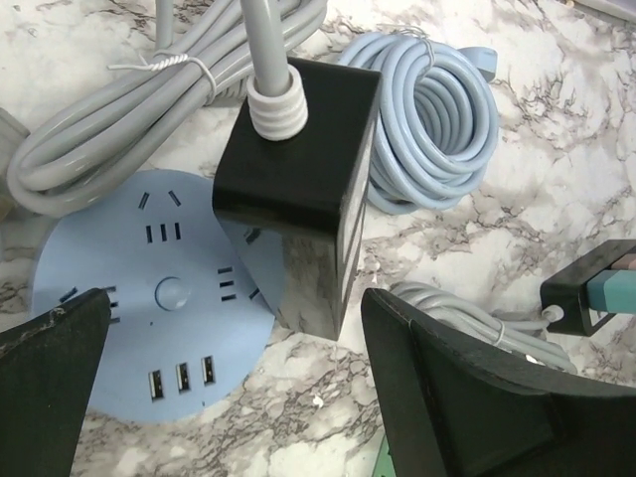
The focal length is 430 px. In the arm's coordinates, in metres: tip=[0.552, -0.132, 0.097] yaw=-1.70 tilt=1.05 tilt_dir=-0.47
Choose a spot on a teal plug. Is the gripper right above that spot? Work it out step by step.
Teal plug: at (633, 292)
Where the gripper would land: (188, 295)
Gap right in the image ~ 0.360 m
Gap up in the image ~ -0.005 m
Image right, in the arm's axes = (cos(yaw), sin(yaw)) = (cos(-1.70), sin(-1.70)) = (-0.129, -0.992)
Image up, in the arm's axes = (-sin(yaw), cos(yaw)) = (0.992, -0.129)
Move = gap right * image right + gap up * image up = 0.360 * (-0.129, -0.992) + (-0.005) * (0.992, -0.129) = (-0.051, -0.356) m
Target = tip + move = (0.552, -0.132) + (-0.051, -0.356) = (0.501, -0.488) m
Length of the move = sqrt((-0.051)**2 + (-0.356)**2) = 0.360 m
Lined up (within 0.02 m)? 0.360 >= 0.02, so no
